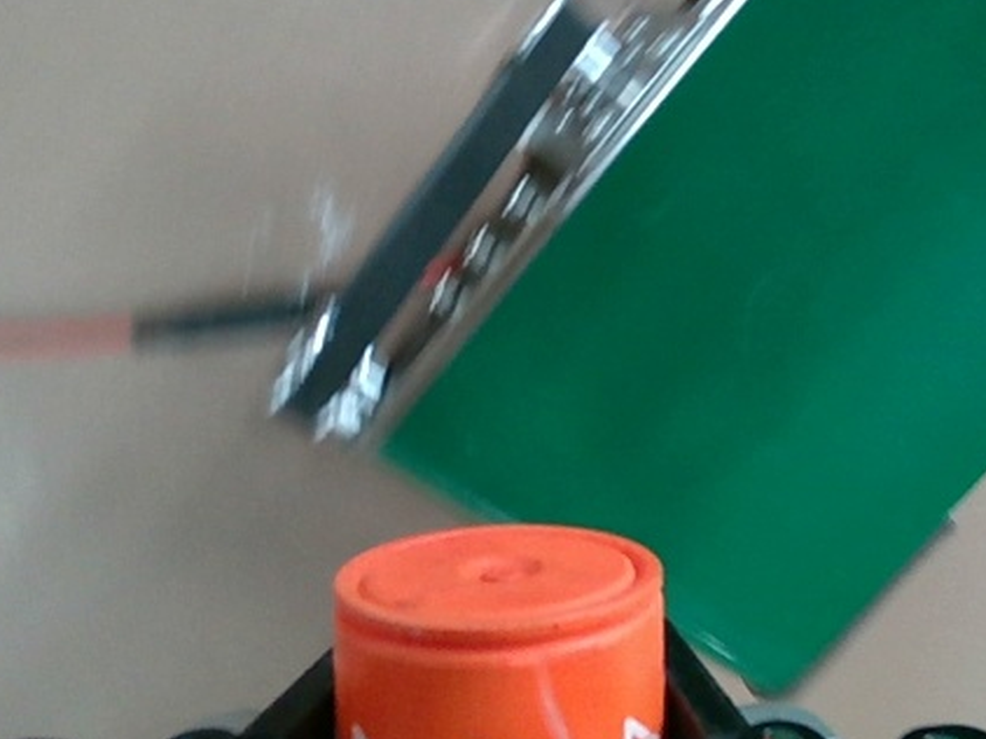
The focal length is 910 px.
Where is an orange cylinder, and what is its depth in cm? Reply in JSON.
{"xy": [501, 648], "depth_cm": 10.2}
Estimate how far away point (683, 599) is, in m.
0.254
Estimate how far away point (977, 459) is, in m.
0.257
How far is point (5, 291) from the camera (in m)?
0.251
